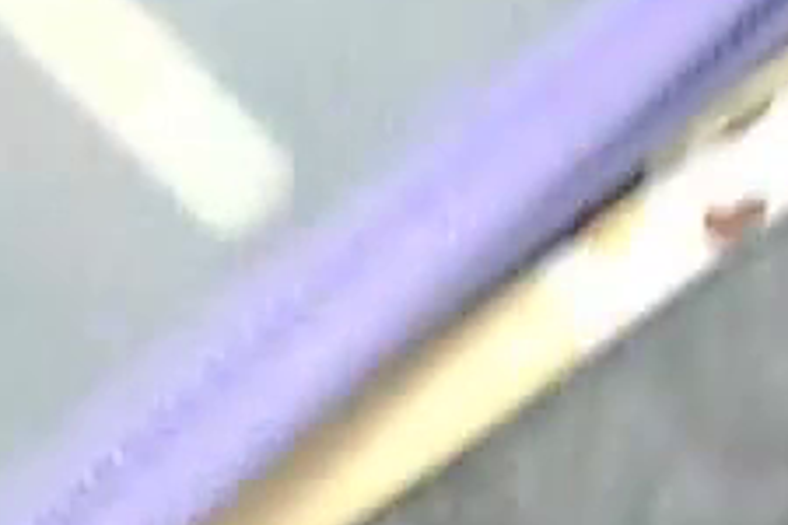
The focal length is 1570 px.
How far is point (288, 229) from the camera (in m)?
0.165
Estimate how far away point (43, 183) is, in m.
0.163
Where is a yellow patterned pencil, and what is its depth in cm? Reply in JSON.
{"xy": [611, 274], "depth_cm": 16.1}
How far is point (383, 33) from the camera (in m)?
0.171
